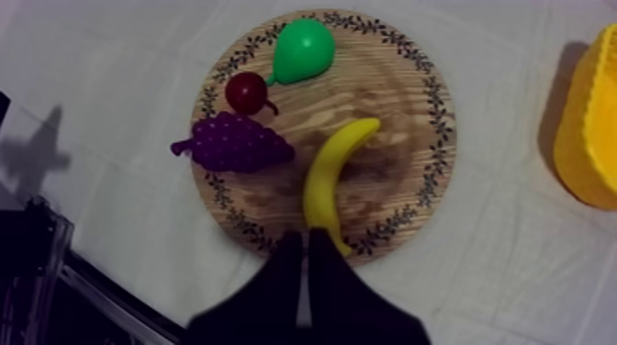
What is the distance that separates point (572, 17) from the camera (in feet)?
1.30

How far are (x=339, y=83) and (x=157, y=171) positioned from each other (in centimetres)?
24.5

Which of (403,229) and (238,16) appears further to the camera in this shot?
(238,16)

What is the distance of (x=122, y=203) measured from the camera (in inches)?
16.11

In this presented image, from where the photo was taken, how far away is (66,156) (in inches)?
16.65

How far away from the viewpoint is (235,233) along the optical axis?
38.4cm

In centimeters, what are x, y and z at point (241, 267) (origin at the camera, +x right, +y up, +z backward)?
(-8.7, -10.7, -39.0)

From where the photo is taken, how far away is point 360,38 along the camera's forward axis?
0.40m

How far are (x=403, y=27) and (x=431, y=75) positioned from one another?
0.246ft

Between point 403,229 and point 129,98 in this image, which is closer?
point 403,229

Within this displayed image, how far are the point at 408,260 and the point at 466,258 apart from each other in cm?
7.0

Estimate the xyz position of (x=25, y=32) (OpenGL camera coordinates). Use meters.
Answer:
(-0.548, 0.264, -0.460)

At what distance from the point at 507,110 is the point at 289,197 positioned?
28.3 cm

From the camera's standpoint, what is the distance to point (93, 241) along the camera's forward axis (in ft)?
1.33

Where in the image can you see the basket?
(591, 129)

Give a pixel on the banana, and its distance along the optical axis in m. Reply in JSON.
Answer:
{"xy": [330, 175], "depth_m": 0.356}

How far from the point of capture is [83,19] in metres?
0.45

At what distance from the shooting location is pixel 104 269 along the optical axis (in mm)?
401
